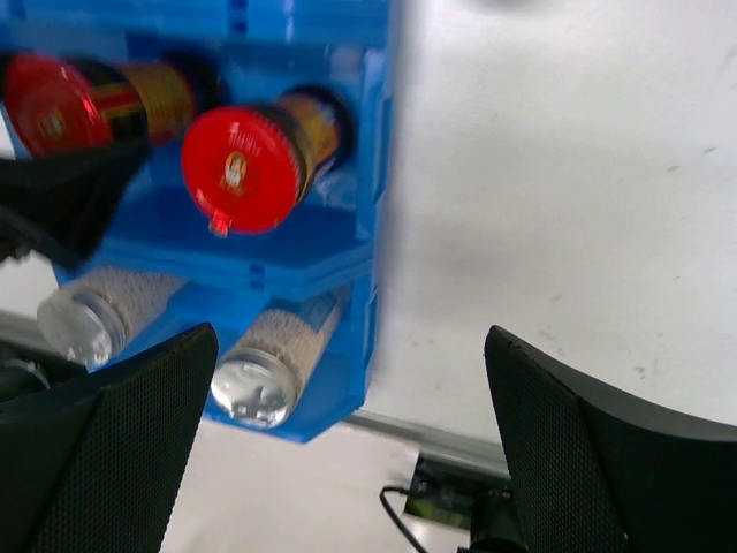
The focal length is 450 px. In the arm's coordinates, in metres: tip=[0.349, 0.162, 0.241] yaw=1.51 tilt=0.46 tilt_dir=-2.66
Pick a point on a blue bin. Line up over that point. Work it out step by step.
Blue bin: at (226, 267)
Going straight down, the gripper lands at: (437, 167)
Gap right in the picture ~ -0.123 m
Gap up in the picture ~ -0.049 m
Picture right, in the arm's axes = (cos(yaw), sin(yaw)) = (cos(1.51), sin(1.51)) = (0.061, 0.998)
Picture up, in the arm's axes = (-sin(yaw), cos(yaw)) = (-0.998, 0.061)
Move = gap right * picture right + gap up * picture up = -0.123 * (0.061, 0.998) + (-0.049) * (-0.998, 0.061) = (0.041, -0.126) m
New position = tip + move = (0.349, 0.162) + (0.041, -0.126) = (0.390, 0.036) m
Length of the move = sqrt(0.041**2 + (-0.126)**2) = 0.133 m
Lined up before the move (within 0.02 m)? 0.133 >= 0.02, so no
